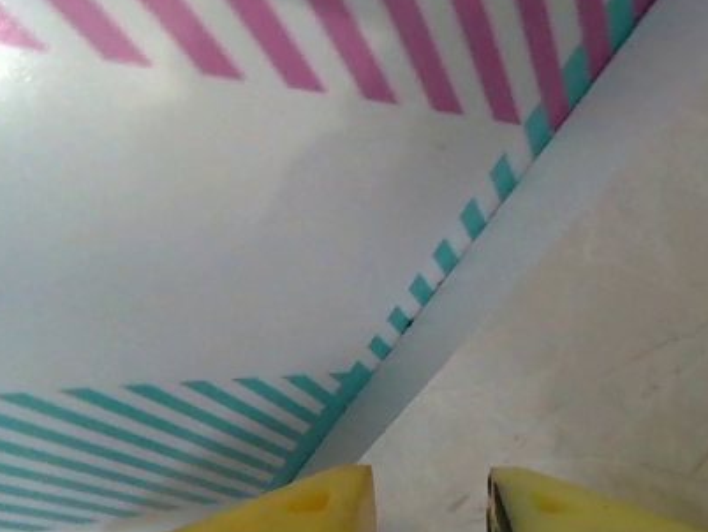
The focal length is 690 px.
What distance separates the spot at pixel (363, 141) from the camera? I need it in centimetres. 11.2 cm
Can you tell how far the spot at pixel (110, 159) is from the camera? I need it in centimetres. 10.3 cm
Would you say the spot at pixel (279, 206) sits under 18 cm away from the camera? Yes
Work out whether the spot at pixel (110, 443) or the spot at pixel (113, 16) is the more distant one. The spot at pixel (110, 443)
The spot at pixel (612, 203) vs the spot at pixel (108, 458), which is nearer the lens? The spot at pixel (612, 203)
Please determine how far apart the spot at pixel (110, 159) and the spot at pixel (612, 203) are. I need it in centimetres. 7.1 cm
